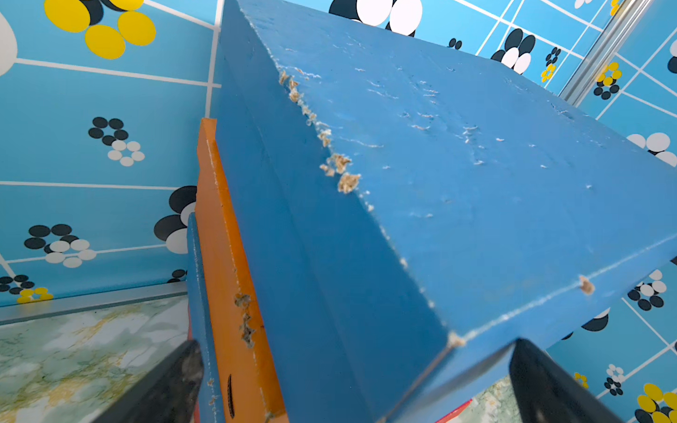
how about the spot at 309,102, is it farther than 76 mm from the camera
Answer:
Yes.
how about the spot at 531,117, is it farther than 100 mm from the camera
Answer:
Yes.
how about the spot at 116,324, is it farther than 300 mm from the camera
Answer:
Yes.
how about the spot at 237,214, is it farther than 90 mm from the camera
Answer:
Yes.
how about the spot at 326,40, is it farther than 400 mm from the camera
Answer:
No.
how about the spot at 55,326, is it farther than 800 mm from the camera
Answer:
No.
